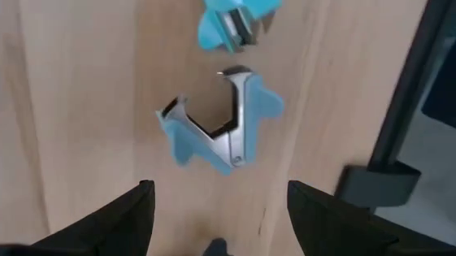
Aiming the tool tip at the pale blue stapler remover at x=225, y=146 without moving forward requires 0.1 in to the right and 0.5 in up.
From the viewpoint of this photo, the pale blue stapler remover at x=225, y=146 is 5.2 in away.
